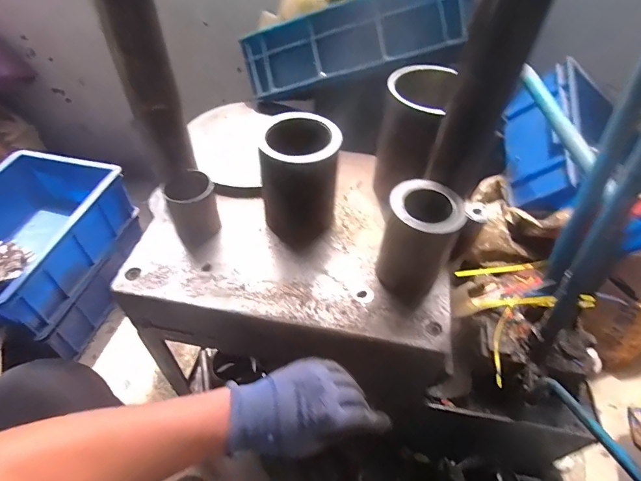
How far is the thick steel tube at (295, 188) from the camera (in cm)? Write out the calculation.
Edges: (308, 112), (293, 248)
Actual span ≈ 20.4 cm
Span in the image = sqrt((308 - 293)^2 + (248 - 112)^2) = 137 px
Focal length ≈ 390 px
Depth = focal length * actual span / span in the image = 390 * 20.4 / 137 = 58.1 cm
